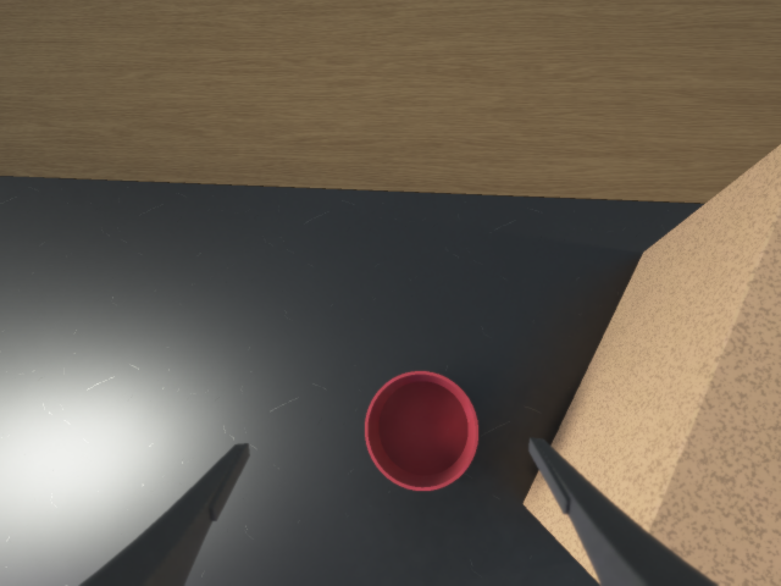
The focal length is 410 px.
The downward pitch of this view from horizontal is 72°.
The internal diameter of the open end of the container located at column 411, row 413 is 7.2 cm.
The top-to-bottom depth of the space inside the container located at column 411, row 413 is 4.2 cm.
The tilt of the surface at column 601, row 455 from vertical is 0°.
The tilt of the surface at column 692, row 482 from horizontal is 0°.
